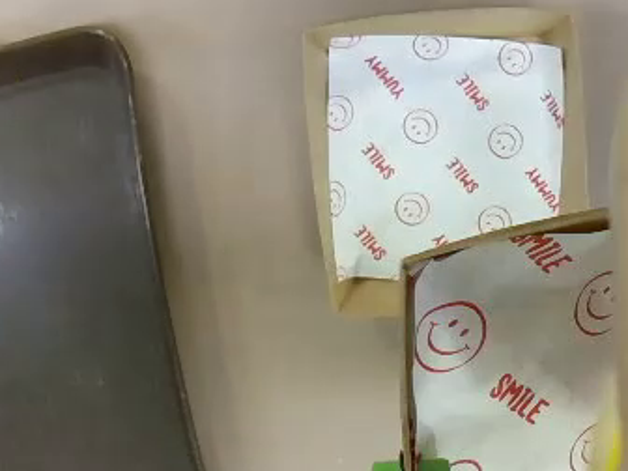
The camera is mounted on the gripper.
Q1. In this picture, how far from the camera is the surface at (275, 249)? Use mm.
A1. 373 mm

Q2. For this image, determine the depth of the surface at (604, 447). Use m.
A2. 0.155 m

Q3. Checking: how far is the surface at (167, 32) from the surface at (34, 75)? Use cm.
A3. 8.4 cm

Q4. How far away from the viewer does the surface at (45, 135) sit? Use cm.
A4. 37.5 cm

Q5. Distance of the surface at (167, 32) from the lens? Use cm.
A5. 35.7 cm

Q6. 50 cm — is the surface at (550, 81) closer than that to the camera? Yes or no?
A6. yes

